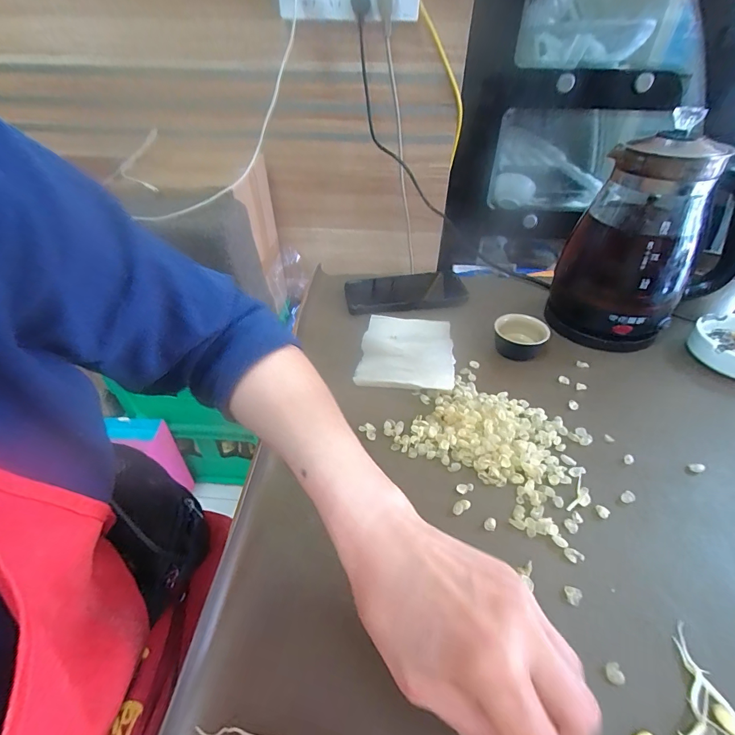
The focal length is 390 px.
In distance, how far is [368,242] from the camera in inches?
36.47

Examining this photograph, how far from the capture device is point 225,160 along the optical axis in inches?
28.30

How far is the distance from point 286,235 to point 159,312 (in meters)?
0.762

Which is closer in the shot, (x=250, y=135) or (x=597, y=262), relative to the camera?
(x=597, y=262)

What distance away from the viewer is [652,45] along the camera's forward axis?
1.358m

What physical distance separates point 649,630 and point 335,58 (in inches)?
34.03

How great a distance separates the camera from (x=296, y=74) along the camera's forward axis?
0.718m

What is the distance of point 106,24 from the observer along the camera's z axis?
690 mm

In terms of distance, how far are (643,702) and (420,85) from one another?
2.921ft

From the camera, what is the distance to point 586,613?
0.825ft

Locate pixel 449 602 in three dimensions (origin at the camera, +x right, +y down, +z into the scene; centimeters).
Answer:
(3.6, 10.4, 17.3)

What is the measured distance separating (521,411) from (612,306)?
17.0 centimetres

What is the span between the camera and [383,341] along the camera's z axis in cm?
43.5

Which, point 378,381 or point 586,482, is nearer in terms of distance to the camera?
point 586,482

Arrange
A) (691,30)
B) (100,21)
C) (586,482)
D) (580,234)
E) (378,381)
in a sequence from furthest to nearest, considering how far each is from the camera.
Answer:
1. (691,30)
2. (100,21)
3. (580,234)
4. (378,381)
5. (586,482)

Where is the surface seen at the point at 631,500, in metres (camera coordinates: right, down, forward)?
(0.209, 0.106, 0.308)

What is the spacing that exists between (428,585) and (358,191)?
2.774 ft

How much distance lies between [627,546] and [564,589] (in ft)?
0.212

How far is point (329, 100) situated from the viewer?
74.8cm

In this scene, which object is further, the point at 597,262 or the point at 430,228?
the point at 430,228

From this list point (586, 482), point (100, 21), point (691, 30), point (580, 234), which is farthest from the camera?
point (691, 30)

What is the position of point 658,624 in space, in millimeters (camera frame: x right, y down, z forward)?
(184, 163, 247)

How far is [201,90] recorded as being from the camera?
727mm
